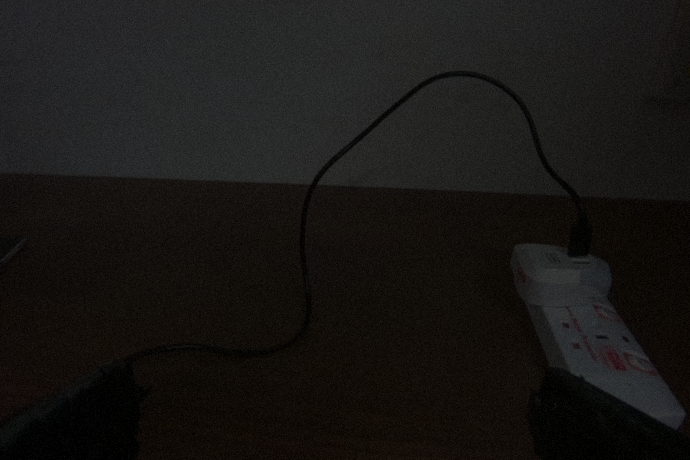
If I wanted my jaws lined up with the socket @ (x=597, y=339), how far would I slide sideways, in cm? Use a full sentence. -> The lateral shift required before the jaws line up with the socket @ (x=597, y=339) is 18.4 cm right.
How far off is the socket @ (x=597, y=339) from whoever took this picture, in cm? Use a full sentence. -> The camera sees the socket @ (x=597, y=339) at a depth of 29.9 cm.
